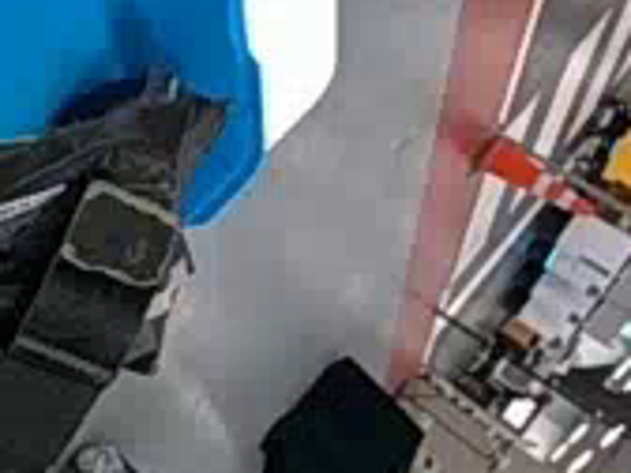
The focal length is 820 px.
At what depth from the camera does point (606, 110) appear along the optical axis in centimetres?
791.2

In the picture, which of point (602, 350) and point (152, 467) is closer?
point (152, 467)

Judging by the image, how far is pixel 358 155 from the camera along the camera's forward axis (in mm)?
3369

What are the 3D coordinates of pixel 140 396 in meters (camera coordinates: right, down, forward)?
(-0.651, 0.592, 2.969)

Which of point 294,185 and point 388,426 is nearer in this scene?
point 294,185

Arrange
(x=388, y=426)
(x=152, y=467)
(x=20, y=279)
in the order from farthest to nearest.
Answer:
(x=388, y=426) → (x=152, y=467) → (x=20, y=279)

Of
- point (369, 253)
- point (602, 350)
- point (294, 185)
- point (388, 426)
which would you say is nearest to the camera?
point (294, 185)

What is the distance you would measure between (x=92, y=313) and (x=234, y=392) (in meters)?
3.697

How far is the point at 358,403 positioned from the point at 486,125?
5.803 feet

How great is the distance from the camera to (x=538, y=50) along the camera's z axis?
4695 millimetres

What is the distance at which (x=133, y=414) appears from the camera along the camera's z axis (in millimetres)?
3025

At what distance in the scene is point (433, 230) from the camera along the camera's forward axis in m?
5.190

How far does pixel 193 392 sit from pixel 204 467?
36.83 inches

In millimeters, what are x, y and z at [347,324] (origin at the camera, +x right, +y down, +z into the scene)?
(171, 513, 4774)

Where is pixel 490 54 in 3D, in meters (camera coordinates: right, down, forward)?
(0.828, -0.879, 3.994)

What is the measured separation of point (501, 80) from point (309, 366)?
1877 millimetres

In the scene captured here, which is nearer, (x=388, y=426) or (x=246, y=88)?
(x=246, y=88)

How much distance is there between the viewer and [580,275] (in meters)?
8.195

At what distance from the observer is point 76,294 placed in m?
0.186

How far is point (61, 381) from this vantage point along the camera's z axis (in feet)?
0.638

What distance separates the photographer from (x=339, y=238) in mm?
3752

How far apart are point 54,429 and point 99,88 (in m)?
0.366

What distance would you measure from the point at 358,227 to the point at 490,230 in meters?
2.813
